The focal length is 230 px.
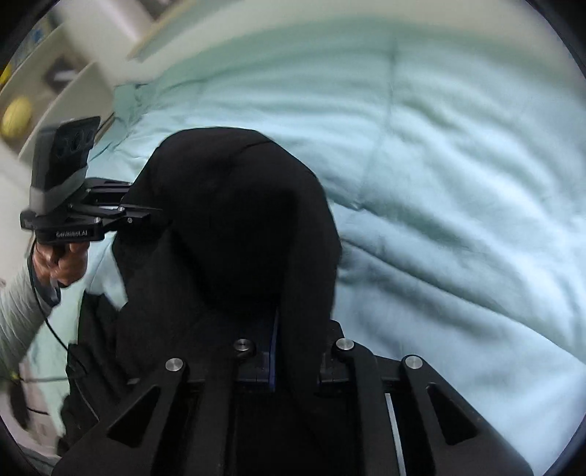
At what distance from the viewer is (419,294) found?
126 millimetres

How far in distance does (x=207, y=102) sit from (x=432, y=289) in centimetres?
42.1

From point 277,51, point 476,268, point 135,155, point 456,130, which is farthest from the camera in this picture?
point 135,155

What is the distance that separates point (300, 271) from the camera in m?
0.086

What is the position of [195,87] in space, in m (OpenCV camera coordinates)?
(-0.207, -0.337, 0.370)

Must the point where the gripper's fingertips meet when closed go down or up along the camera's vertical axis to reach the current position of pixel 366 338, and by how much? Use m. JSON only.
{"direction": "down", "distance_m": 0.024}

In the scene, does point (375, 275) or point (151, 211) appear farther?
point (151, 211)

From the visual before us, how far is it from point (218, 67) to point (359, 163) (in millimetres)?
395

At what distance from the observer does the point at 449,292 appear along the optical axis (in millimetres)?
117

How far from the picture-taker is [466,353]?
0.096 meters

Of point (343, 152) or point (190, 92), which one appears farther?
point (190, 92)

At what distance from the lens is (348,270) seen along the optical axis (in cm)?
15.2

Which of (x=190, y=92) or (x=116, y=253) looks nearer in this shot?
(x=116, y=253)

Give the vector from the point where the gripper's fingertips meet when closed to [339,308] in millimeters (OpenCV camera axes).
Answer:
(31, 7, 15)

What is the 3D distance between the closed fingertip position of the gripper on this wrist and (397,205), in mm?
103

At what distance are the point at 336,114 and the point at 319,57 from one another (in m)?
0.121

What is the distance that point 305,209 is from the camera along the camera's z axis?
89 mm

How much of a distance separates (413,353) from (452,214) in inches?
3.91

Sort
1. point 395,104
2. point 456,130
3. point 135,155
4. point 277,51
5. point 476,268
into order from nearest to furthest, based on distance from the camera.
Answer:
point 476,268
point 456,130
point 395,104
point 277,51
point 135,155

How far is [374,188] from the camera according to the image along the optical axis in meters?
0.165

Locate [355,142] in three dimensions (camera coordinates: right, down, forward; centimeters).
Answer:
(5.8, -9.2, 18.5)

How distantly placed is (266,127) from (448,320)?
25.7cm

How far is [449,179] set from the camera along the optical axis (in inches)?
5.48

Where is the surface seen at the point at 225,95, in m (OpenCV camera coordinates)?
(-0.110, -0.246, 0.306)

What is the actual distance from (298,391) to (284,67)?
0.364 metres

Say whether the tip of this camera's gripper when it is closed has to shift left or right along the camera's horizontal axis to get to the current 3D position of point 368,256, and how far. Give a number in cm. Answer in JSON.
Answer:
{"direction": "right", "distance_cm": 5.2}

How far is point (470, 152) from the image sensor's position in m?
0.135
